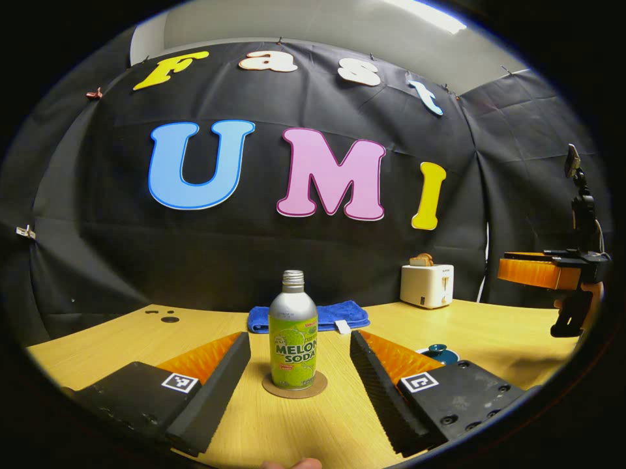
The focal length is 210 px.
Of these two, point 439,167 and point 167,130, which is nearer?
point 167,130

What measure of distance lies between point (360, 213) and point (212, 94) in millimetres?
635

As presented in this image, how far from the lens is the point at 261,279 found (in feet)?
1.663

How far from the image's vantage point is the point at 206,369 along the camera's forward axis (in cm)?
7.8

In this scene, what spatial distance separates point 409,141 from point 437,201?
0.278 metres

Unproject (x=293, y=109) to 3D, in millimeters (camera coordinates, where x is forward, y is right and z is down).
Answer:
(521, -53, -430)

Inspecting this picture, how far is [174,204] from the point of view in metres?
0.436

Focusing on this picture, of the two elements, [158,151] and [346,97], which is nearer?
[158,151]

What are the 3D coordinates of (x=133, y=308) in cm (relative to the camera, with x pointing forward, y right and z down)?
(39.3, -50.9, 24.0)

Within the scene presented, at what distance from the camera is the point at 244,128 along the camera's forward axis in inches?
19.02

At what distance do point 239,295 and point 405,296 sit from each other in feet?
1.812

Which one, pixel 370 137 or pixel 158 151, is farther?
pixel 370 137

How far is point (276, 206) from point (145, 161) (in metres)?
0.421

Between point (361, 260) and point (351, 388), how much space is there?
43.2 cm

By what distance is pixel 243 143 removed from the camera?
483 millimetres

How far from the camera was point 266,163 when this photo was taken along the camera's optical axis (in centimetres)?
49.7

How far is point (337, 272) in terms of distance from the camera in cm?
57.5

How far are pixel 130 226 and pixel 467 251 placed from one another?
1169 millimetres

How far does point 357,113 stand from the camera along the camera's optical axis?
576mm

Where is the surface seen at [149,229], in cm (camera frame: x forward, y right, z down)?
(42.6, -42.7, -1.7)

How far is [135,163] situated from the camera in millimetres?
406
